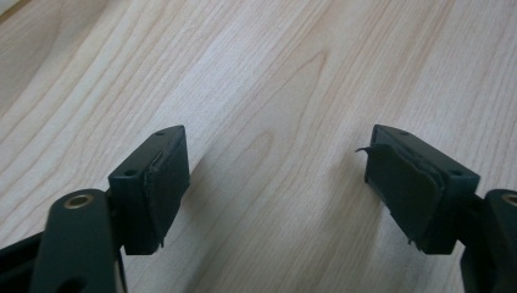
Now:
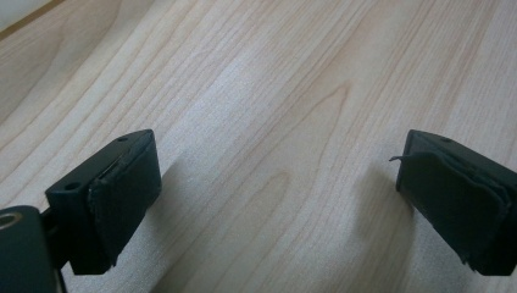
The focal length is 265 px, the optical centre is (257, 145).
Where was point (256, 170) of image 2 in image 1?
[244, 130]
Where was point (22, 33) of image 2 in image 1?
[23, 18]
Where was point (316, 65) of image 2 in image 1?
[297, 34]
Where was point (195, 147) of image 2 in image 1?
[189, 113]
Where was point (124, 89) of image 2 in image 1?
[122, 65]
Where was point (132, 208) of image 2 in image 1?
on the gripper
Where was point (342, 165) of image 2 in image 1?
[320, 122]
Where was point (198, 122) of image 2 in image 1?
[190, 91]
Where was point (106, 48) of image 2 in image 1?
[102, 28]
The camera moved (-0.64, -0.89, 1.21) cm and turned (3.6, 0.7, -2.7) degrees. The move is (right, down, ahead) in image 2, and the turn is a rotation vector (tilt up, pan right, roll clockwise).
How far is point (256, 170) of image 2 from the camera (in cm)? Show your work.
In image 1: (244, 130)
Lens distortion: small
Without the rotation = (244, 130) rotated by (-3.6, -0.7, 2.7) degrees = (241, 146)
Shift in y = 146 - 170 = -24 px
Pixels from centre = 146 - 145 = 1 px
Depth = (focal length * move down - pixels from centre * move ahead) / shift = (265 * (-0.89) - 1 * 1.21) / (-24) = (-235.85 - 1.21) / (-24) = -237.06 / (-24) = 9.9 cm
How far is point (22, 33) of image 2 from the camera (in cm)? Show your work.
In image 1: (23, 18)
Lens distortion: small
Without the rotation = (23, 18) rotated by (-3.6, -0.7, 2.7) degrees = (30, 26)
Shift in x = 30 - 22 = 8 px, too small to triangulate
Depth by eye ~ 12.6 cm
